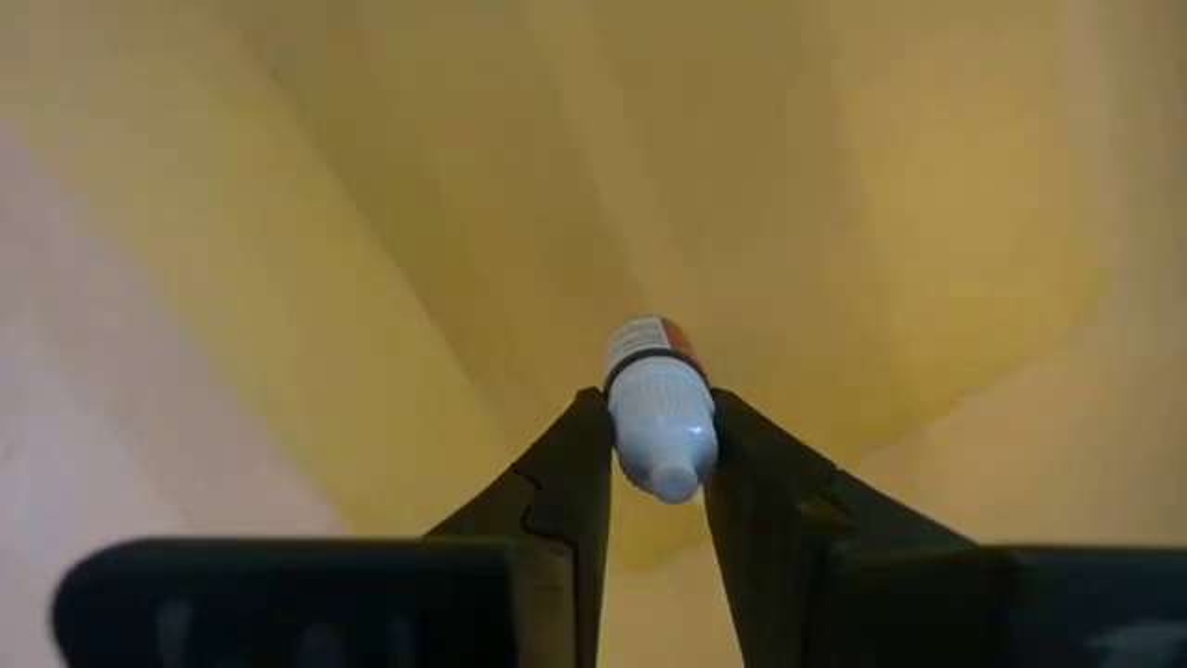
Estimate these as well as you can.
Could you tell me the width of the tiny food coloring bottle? 0.016 m
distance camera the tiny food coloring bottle 0.091 m
